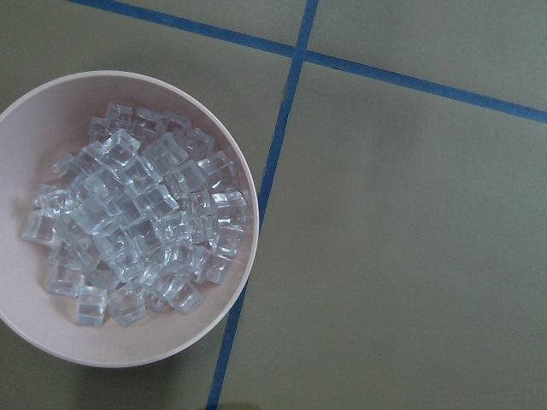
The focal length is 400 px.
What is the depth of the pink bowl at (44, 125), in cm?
27.4
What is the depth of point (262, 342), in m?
0.37
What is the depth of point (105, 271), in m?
0.32
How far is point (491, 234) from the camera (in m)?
0.37
